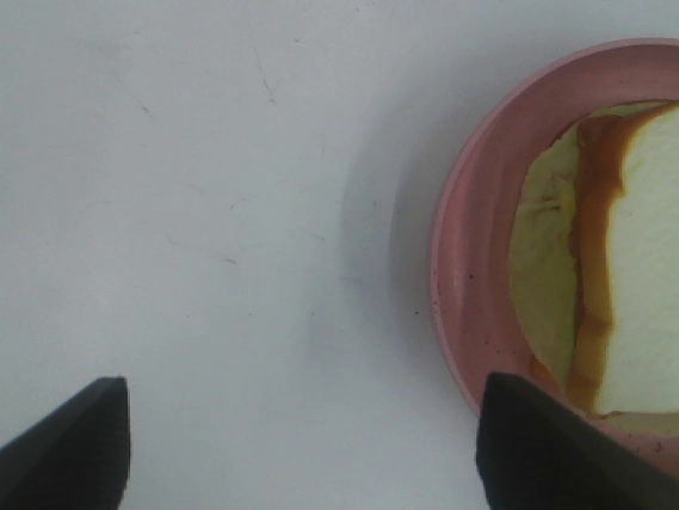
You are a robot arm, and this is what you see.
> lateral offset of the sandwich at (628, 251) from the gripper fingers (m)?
0.134 m to the right or so.
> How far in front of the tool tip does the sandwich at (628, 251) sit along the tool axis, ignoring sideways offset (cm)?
About 12.6 cm, forward only.
